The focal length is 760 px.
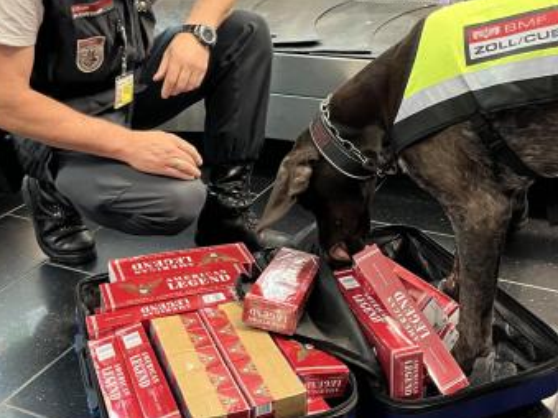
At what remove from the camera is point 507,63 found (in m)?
1.49

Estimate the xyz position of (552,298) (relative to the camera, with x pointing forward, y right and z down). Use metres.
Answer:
(2.25, 0.79, 0.26)

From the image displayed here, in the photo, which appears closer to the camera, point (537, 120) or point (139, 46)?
point (537, 120)

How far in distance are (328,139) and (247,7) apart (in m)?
2.05

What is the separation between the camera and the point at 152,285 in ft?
6.09

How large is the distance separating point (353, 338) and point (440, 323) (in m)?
0.29

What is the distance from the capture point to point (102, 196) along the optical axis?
2.02 meters

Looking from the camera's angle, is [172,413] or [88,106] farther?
[88,106]

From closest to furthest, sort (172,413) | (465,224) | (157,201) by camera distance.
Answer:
(172,413) → (465,224) → (157,201)

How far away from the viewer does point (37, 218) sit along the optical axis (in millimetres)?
2408

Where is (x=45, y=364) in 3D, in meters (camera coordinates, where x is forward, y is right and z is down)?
(1.96, -0.60, 0.40)

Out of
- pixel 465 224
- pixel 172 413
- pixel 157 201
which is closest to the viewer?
pixel 172 413

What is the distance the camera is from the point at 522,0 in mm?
1481

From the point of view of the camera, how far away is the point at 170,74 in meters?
2.17

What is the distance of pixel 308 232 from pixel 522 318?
57cm

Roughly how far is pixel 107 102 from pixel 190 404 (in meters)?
1.05

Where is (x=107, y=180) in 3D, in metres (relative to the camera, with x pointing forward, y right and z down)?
(2.02, -0.46, -0.08)

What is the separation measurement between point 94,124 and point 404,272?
865mm

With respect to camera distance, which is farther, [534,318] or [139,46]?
[139,46]

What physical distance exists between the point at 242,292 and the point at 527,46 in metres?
0.85

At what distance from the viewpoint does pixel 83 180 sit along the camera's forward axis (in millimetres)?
2039

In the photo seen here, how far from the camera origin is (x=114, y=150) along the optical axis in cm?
193

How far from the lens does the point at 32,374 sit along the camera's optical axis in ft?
6.31
